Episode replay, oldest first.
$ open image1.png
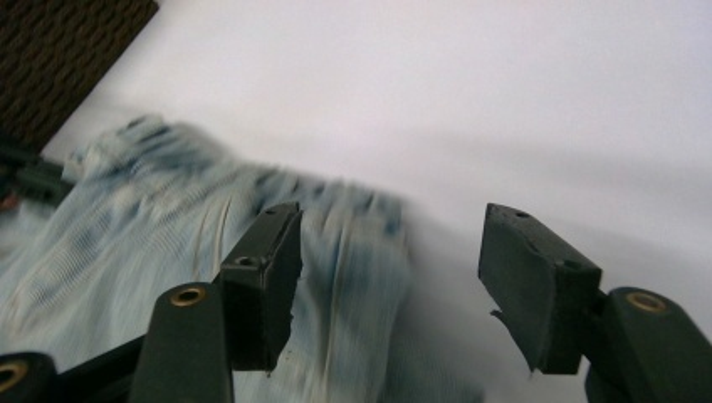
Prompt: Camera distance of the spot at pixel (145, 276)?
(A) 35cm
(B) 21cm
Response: B

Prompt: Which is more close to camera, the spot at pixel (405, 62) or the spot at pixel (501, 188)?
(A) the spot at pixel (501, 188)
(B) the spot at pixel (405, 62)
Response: A

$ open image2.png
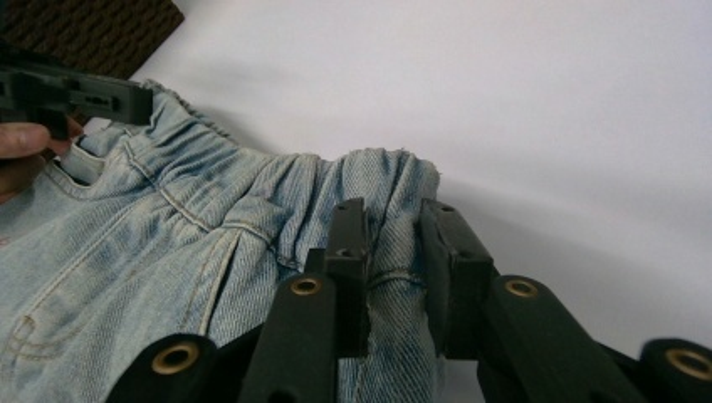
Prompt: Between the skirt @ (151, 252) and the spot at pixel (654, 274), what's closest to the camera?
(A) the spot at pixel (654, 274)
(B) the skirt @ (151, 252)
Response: A

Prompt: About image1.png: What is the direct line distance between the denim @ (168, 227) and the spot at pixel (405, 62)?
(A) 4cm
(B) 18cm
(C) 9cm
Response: B

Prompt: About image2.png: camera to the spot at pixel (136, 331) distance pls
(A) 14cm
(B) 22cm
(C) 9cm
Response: A

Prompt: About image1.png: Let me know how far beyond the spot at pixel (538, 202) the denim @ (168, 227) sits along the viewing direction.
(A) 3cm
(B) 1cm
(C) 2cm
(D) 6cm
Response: D

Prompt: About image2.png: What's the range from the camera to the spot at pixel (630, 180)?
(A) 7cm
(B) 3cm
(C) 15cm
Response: C

